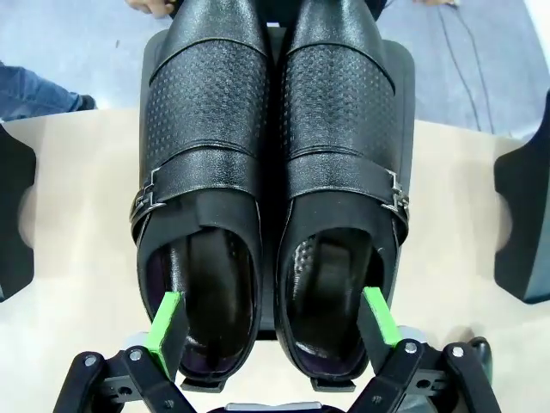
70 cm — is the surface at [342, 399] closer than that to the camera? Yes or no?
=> Yes.
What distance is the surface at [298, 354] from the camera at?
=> That's 17.1 cm.
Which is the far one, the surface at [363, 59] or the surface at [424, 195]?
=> The surface at [424, 195] is the farther one.
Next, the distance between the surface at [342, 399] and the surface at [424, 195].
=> About 25.9 cm apart.
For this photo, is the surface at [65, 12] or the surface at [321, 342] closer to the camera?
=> Should be the surface at [321, 342].
